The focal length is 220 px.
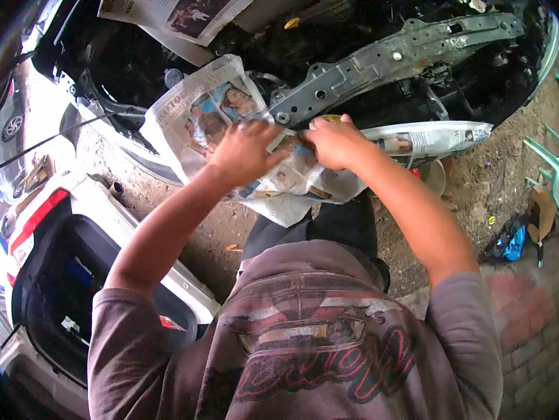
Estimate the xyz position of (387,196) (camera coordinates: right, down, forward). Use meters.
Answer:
(0.168, -0.022, 0.308)

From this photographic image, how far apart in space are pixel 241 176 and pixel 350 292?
0.837 feet

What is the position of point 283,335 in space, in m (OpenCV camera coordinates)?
(0.003, 0.123, 0.186)

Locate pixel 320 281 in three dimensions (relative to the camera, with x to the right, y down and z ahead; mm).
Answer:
(53, 94, 267)

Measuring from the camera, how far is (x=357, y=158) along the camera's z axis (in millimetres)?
330

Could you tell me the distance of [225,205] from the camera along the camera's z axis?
166.3cm

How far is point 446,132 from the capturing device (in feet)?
1.193

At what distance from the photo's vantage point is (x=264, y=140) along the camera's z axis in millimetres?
395

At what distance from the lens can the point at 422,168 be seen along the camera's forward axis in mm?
869

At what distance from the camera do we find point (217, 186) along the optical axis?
1.146ft

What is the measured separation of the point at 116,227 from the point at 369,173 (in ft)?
4.169

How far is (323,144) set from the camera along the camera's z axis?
37.9cm

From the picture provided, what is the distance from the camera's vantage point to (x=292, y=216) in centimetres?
61.7

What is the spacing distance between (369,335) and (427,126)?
17.69 inches

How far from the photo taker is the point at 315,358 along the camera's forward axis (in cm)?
16.3
